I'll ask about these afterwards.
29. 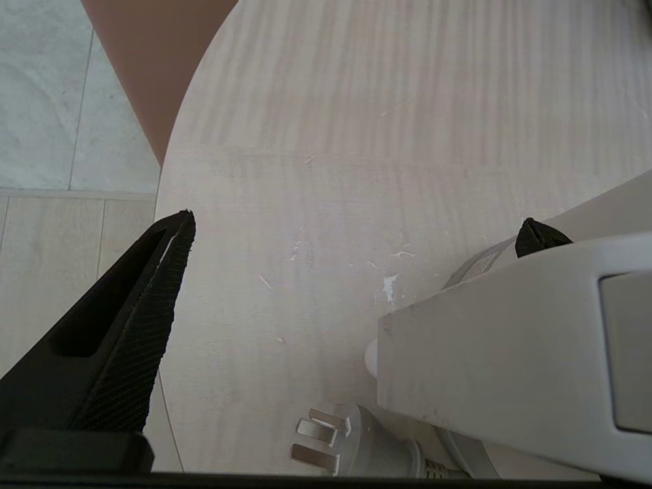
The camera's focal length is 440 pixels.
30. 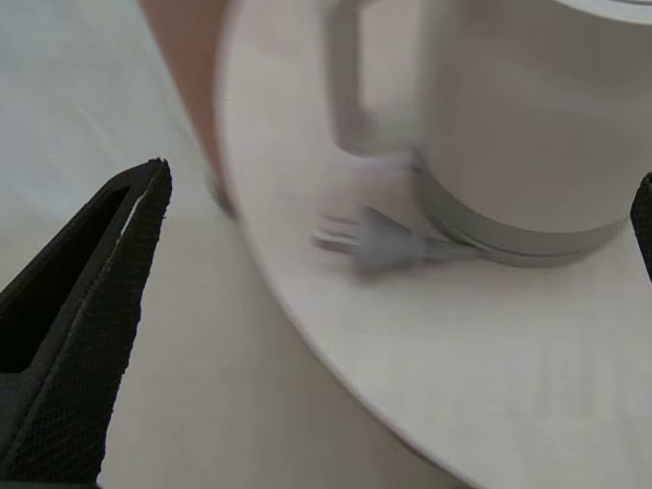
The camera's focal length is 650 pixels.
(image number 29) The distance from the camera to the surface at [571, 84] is 11.4 inches.
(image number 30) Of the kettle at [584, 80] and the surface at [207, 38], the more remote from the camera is the surface at [207, 38].
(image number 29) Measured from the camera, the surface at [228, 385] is 8.1 inches away.
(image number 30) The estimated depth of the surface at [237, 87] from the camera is 16.9 inches.
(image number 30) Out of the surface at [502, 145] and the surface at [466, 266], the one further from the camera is the surface at [466, 266].
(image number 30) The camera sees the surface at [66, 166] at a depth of 54.2 inches.
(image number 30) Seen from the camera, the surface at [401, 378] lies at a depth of 13.5 inches.
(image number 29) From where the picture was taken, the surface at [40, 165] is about 40.0 inches away.
